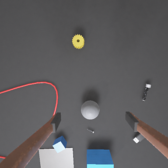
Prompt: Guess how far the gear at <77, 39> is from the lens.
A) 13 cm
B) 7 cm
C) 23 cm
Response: C

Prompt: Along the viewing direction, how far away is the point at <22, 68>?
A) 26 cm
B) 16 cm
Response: A

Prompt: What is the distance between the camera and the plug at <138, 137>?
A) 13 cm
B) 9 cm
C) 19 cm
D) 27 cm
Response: D

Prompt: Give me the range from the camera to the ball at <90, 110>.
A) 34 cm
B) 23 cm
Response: B

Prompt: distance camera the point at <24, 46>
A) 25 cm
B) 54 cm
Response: A

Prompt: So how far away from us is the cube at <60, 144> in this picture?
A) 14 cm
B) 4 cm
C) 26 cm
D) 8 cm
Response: C

